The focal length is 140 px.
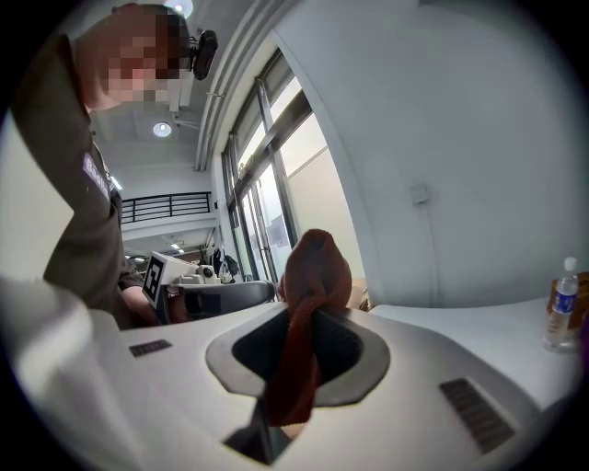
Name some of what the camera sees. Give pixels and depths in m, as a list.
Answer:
- cloth [309, 277]: 0.098 m

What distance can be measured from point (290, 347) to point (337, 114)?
104.3 centimetres

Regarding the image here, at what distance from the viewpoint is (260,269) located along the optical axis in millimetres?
2542

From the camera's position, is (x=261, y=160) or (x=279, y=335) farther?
(x=261, y=160)

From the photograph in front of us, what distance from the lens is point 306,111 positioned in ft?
3.976

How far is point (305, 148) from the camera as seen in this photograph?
1376 mm

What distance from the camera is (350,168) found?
2.320ft

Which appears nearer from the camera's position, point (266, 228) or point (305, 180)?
point (305, 180)

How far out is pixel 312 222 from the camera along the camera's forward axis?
1436 millimetres

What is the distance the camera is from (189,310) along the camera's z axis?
123 millimetres

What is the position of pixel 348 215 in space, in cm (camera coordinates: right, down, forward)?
(43.0, -14.3, 111.7)

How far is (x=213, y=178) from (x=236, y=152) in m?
1.313

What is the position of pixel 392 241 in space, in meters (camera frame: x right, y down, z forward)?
(0.468, 0.043, 0.600)

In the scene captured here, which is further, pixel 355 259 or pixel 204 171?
pixel 204 171

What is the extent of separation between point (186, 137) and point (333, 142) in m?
5.379

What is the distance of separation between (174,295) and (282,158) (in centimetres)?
188.3

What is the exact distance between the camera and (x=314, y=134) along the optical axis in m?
1.256

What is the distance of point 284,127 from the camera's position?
4.706ft
